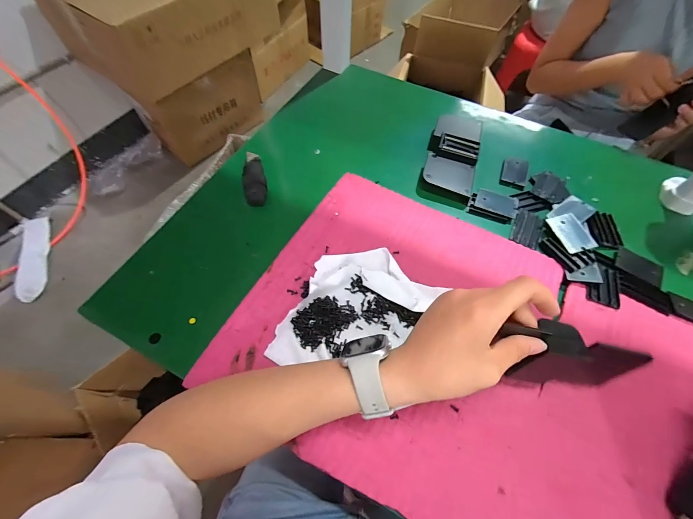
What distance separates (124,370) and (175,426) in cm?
78.1

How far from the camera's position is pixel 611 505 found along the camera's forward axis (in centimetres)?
26.4

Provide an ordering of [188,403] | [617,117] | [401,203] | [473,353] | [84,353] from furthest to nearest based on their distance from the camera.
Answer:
1. [84,353]
2. [617,117]
3. [401,203]
4. [188,403]
5. [473,353]

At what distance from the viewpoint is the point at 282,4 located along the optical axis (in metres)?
1.540

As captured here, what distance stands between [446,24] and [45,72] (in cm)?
132.5

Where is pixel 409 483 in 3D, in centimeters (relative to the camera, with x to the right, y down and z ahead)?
(5.6, 19.9, 27.0)

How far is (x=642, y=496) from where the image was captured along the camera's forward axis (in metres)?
0.266

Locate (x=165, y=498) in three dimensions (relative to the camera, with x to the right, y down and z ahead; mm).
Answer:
(-121, 160, 204)

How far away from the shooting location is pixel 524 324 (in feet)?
0.810

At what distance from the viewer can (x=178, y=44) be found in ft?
3.345

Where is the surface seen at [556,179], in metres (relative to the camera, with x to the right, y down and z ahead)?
(0.302, -0.116, 0.439)

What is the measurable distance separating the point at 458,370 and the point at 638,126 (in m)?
0.687

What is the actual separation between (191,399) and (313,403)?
0.365ft

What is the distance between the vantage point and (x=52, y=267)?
3.743ft

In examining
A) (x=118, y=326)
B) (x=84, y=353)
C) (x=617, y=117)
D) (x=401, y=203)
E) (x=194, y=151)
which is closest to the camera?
(x=118, y=326)

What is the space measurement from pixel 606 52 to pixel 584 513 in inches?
32.97

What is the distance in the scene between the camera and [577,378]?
1.016 ft

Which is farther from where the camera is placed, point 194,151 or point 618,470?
point 194,151

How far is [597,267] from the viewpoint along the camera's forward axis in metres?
0.369

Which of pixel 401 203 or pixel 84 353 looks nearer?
pixel 401 203

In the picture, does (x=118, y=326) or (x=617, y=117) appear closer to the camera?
(x=118, y=326)

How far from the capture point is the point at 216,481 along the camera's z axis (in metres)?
0.485

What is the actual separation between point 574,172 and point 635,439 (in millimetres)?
362
